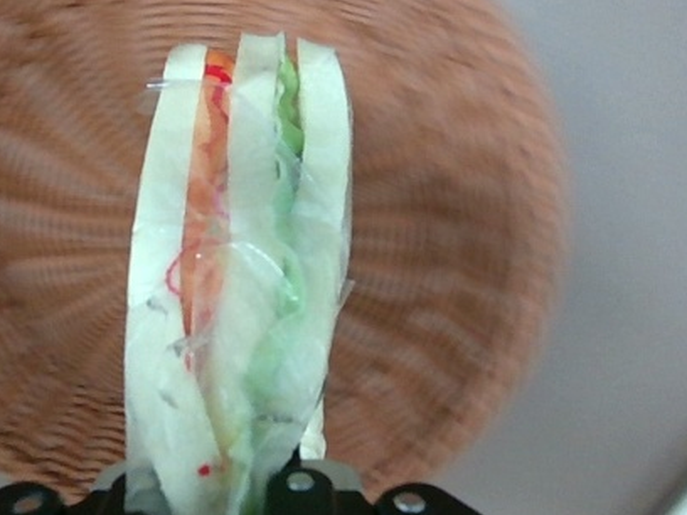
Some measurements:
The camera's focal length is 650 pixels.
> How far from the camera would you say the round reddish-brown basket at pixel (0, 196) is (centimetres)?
It's about 29.0 centimetres away.
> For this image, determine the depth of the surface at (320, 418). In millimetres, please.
Somewhere near 134 millimetres.
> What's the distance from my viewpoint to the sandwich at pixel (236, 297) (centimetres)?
The depth is 12.1 centimetres.
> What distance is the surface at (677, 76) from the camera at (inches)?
It's roughly 11.3 inches from the lens.
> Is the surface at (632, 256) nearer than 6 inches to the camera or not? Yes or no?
No
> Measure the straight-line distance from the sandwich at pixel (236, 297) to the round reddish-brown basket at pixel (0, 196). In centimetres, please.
About 22.2 centimetres apart.
